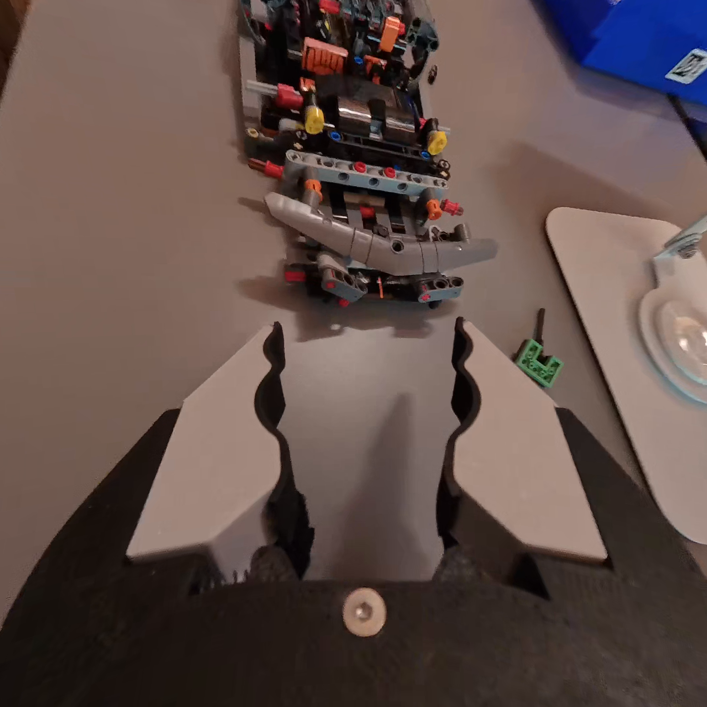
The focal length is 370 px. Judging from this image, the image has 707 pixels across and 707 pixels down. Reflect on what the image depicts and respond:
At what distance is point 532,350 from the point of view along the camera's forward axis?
0.20 meters

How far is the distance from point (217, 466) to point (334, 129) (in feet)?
0.55

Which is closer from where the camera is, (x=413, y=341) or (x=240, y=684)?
(x=240, y=684)

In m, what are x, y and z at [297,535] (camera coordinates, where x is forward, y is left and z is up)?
(0.137, 0.020, -0.068)

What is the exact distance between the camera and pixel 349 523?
144 mm

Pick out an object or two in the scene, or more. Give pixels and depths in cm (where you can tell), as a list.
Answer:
- black axle [540, 327]: 21.0 cm
- blue bin [689, 29]: 35.1 cm
- clear lens [694, 346]

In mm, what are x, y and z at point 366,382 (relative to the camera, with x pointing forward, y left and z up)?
(170, -7, -13)

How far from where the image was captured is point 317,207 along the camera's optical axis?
0.553 feet

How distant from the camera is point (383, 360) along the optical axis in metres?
0.18

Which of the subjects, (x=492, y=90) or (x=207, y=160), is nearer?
(x=207, y=160)

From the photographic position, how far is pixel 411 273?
0.545 ft

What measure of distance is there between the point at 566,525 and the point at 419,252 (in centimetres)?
12.6

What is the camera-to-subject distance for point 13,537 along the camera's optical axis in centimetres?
11.6

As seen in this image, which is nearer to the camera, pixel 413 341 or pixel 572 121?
pixel 413 341

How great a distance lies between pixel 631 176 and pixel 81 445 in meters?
0.44

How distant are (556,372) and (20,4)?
0.68 m

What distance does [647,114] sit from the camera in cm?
38.5

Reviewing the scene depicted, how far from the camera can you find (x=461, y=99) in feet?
0.94
